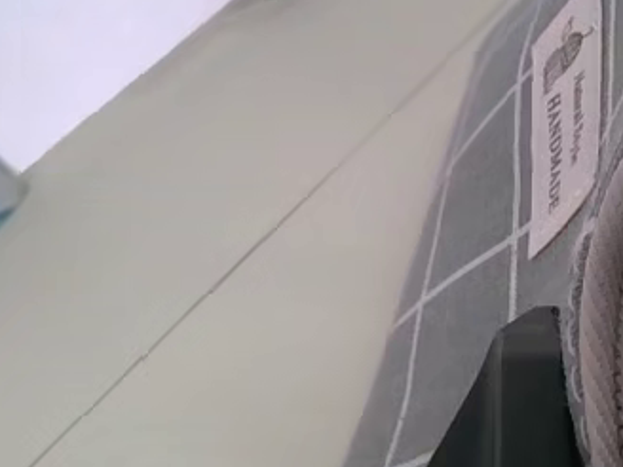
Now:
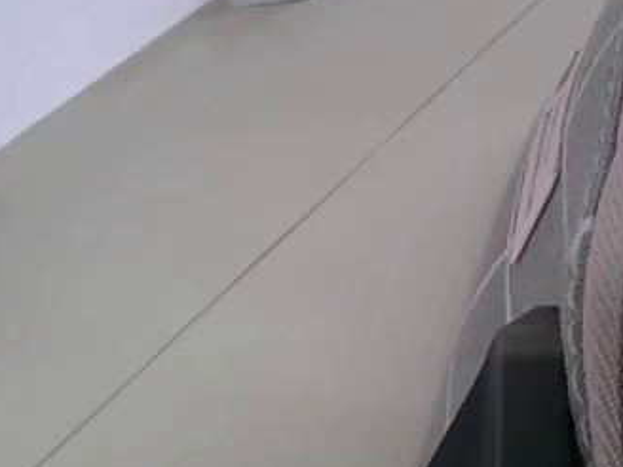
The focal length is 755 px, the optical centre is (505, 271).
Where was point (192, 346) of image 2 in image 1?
[159, 366]
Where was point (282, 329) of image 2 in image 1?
[237, 352]
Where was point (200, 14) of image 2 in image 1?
[234, 4]
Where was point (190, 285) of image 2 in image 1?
[171, 299]
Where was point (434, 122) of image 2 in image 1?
[414, 118]
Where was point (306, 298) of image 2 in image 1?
[264, 318]
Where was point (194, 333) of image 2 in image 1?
[164, 352]
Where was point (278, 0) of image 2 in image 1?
out of view
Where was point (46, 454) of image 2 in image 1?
out of view
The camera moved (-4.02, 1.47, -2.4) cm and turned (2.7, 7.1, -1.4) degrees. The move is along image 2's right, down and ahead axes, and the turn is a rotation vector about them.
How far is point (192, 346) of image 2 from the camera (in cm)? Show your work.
Same point in image 1: (159, 366)
Lens distortion: small
Corrected for the turn = (159, 366) rotated by (-2.7, -7.1, 1.4) degrees = (32, 400)
Parallax in x = 32 - 192 = -160 px
Pixels from centre = 32 - 505 = -473 px
Depth = (focal length · move right - pixels from centre · move ahead) / parallax = (755 · (-4.02) - (-473) · (-2.4)) / (-160) = (-3035.1 - 1135.2) / (-160) = -4170.3 / (-160) = 26.1 cm
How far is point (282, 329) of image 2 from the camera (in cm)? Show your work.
Same point in image 1: (237, 352)
Lens distortion: small
Corrected for the turn = (237, 352) rotated by (-2.7, -7.1, 1.4) degrees = (122, 386)
Parallax in x = 122 - 282 = -160 px
Pixels from centre = 122 - 505 = -383 px
Depth = (focal length · move right - pixels from centre · move ahead) / parallax = (755 · (-4.02) - (-383) · (-2.4)) / (-160) = (-3035.1 - 919.2) / (-160) = -3954.3 / (-160) = 24.7 cm
